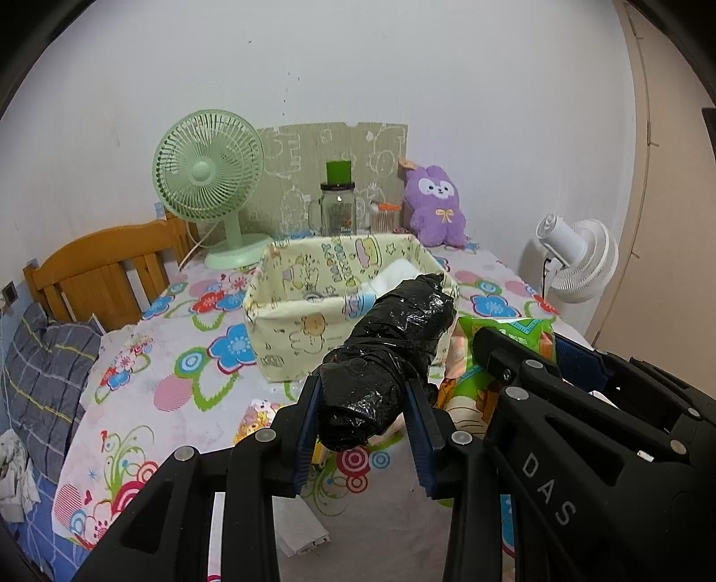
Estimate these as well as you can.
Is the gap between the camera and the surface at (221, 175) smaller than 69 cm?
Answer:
yes
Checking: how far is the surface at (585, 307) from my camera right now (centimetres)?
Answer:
99.9
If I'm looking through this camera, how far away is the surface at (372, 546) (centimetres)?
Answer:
14.2
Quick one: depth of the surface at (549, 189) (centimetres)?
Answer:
69.1
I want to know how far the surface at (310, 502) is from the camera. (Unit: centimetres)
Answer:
17.1
